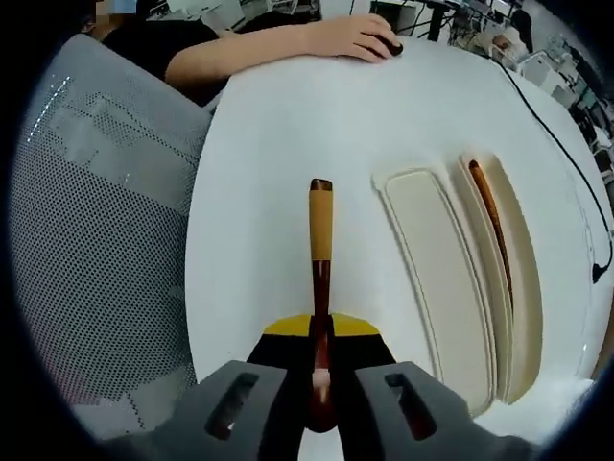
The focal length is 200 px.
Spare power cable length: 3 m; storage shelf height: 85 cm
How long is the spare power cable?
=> The spare power cable is 3 m long.
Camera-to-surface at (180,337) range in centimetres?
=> 14.6 centimetres.
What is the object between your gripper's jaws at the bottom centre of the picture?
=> It is a utensil that looks like a spoon, with a long two-toned handle.
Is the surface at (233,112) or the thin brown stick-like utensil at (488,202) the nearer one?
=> The thin brown stick-like utensil at (488,202).
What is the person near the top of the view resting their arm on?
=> The person's arm is resting on the white table.
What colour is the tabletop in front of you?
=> White
